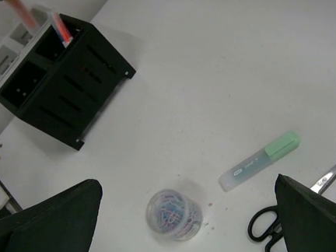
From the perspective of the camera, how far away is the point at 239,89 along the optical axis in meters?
0.476

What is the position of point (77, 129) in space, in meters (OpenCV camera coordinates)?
(-0.160, 0.007, 0.564)

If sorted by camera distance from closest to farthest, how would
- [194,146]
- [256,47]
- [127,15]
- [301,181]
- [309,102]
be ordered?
[301,181] → [309,102] → [194,146] → [256,47] → [127,15]

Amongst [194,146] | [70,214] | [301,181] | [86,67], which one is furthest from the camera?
[86,67]

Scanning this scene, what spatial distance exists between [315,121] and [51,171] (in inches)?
18.48

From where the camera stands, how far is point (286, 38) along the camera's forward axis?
47.8 cm

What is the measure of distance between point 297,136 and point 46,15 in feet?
1.651

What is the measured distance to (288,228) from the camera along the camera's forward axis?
0.405 ft

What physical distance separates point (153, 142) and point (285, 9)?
0.313m

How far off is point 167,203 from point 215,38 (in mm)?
315

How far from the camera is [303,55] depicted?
1.474 ft

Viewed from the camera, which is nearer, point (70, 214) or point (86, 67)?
point (70, 214)

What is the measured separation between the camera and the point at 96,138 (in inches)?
22.71

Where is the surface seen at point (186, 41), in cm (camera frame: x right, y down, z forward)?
(3.5, -15.9, 58.4)

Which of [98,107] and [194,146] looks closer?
[194,146]

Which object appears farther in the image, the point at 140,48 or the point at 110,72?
the point at 140,48

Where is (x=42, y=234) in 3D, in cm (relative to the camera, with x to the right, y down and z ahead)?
(-3.9, 3.4, 9.7)

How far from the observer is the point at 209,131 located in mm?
467

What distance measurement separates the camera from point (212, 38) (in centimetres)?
55.5

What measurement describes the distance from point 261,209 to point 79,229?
30.0cm

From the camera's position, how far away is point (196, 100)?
507 millimetres

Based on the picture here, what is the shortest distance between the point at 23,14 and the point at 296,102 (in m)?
0.499

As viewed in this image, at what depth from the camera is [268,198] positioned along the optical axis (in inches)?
14.86
